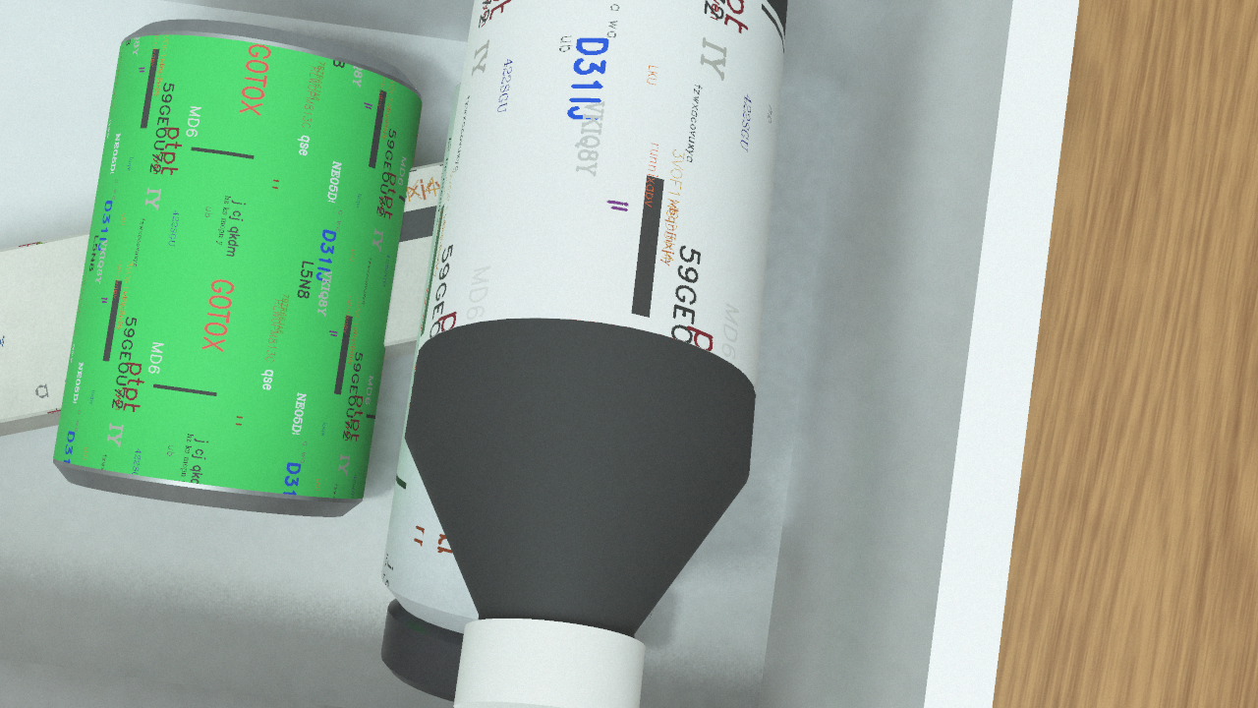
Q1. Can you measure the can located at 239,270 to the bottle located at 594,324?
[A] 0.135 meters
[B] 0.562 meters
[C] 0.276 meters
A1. [A] 0.135 meters

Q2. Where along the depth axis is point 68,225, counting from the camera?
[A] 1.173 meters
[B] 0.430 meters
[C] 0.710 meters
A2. [B] 0.430 meters

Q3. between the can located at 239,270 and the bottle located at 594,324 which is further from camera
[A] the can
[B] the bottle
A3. [A] the can

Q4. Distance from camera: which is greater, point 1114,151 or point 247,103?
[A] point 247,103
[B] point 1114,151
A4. [B] point 1114,151

